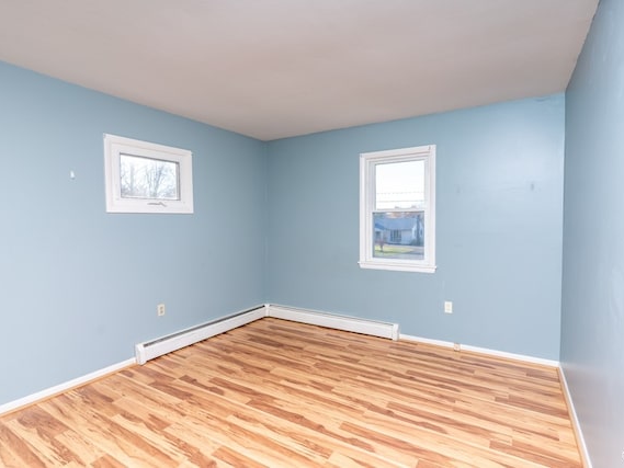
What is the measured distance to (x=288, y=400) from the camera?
2.35 meters

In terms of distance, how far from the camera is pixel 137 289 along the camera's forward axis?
3026mm

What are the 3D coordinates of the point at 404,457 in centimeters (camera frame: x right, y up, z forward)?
(50, -121, 177)

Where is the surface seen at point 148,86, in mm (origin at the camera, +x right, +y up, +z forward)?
(-1283, 1164, 2591)

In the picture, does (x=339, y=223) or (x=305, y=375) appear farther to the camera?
(x=339, y=223)

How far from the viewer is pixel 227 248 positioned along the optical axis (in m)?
3.96

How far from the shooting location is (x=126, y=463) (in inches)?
68.8

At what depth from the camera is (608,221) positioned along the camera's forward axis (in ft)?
4.66

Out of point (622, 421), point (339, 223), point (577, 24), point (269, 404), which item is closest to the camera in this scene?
point (622, 421)

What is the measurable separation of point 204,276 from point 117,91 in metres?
1.95

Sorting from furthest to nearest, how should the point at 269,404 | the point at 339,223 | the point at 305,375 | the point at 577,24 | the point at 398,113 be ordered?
the point at 339,223 > the point at 398,113 > the point at 305,375 > the point at 269,404 > the point at 577,24

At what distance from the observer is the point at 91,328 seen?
8.81 feet

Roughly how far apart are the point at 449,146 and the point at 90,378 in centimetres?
377

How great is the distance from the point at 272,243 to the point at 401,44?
119 inches

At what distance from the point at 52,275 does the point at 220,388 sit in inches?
59.4

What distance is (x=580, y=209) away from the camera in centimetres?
203

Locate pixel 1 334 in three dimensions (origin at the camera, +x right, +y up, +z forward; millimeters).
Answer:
(-2066, -672, 2201)

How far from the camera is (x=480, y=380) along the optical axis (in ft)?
8.56

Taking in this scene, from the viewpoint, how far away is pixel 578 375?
6.51 ft

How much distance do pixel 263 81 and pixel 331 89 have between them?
0.56 m

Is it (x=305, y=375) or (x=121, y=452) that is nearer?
(x=121, y=452)

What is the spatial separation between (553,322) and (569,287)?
2.00 feet

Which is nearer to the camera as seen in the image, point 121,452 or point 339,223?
point 121,452
